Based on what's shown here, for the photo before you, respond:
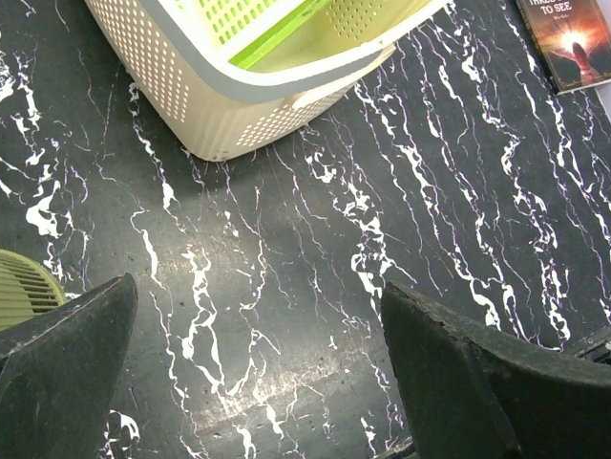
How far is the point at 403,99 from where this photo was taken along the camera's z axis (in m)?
0.581

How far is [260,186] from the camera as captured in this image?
1.563 ft

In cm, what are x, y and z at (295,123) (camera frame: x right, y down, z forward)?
(-1.2, -11.6, 45.7)

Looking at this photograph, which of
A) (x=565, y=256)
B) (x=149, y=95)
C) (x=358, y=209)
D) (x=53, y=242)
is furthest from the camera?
(x=565, y=256)

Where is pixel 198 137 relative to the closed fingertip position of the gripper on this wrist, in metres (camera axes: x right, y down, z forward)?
(-0.088, -0.111, 0.251)

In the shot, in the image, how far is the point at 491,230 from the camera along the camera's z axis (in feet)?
1.926

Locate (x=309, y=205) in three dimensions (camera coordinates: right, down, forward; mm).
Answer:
(4, -29, 495)

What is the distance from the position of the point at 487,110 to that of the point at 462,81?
0.056 metres

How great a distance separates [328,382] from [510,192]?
1.237ft

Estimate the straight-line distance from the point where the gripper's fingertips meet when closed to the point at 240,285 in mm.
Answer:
303

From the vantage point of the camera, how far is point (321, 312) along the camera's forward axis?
0.472m

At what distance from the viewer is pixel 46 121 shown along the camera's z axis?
403mm

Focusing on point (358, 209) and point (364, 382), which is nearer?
point (364, 382)

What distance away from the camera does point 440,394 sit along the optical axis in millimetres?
106

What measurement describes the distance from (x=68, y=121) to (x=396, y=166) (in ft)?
1.295

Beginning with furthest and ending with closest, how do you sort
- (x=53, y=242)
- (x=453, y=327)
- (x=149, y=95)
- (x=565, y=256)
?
(x=565, y=256)
(x=149, y=95)
(x=53, y=242)
(x=453, y=327)

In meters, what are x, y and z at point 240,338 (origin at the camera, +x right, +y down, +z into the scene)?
(-0.070, 0.116, 0.432)

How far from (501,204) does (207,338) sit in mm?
442

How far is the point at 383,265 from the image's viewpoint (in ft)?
1.687

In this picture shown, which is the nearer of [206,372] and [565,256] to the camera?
[206,372]

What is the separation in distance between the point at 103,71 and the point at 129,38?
0.300 feet

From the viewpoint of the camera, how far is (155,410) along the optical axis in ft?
1.267

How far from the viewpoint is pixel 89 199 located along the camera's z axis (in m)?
0.403

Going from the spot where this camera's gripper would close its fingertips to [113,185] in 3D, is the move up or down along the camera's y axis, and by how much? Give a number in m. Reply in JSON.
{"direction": "up", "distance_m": 0.066}

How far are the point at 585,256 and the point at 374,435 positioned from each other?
1.375ft

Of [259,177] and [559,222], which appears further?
[559,222]

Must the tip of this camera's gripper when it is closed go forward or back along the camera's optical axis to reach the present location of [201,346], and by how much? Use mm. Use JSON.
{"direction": "forward", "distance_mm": 267}
